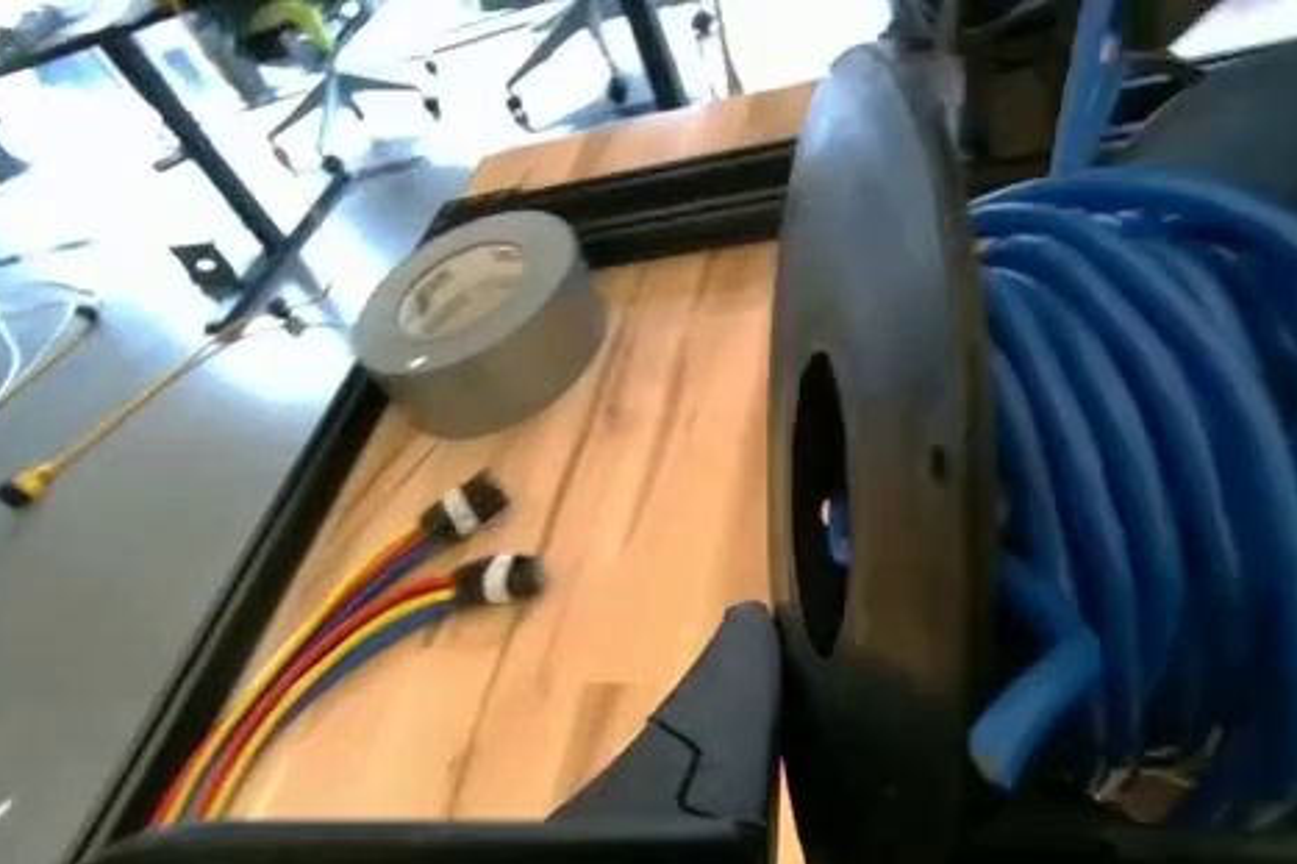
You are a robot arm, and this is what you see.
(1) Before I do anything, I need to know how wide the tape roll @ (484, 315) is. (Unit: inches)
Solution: 5
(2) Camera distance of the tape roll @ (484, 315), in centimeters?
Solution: 48
